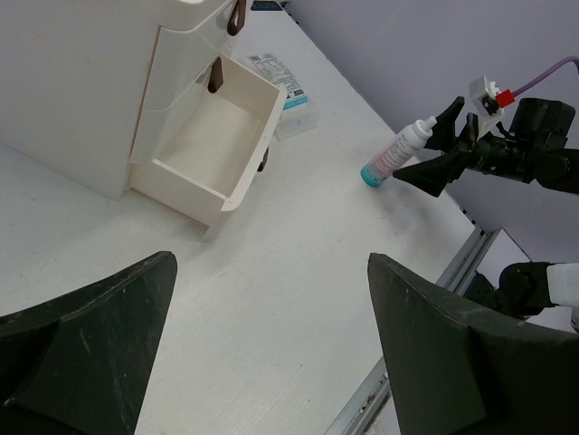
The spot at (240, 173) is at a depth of 0.512m.
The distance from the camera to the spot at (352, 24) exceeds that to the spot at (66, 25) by 0.561m.
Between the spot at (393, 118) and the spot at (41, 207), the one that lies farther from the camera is the spot at (393, 118).
